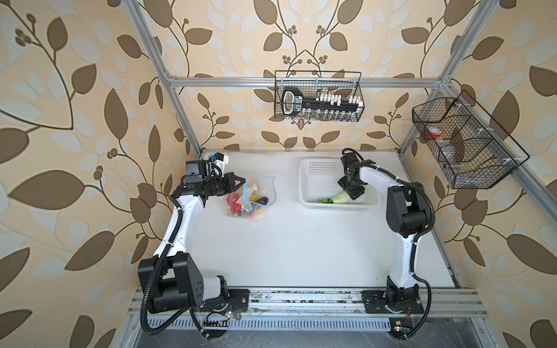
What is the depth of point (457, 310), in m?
0.74
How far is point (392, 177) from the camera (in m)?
0.63
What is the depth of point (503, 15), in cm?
72.8
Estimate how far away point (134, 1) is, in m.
0.72
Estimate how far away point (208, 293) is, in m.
0.58
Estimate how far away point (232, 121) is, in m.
1.11
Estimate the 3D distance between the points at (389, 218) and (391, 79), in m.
0.65
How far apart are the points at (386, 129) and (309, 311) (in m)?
0.94
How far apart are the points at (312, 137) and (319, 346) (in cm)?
90.9
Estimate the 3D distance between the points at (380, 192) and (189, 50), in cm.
89.2
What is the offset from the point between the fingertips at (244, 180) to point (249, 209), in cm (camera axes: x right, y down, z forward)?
1.8, 11.1, 1.9
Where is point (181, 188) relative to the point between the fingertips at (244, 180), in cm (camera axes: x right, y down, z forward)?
-12.8, 1.2, -22.7
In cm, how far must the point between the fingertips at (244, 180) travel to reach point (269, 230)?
26.7
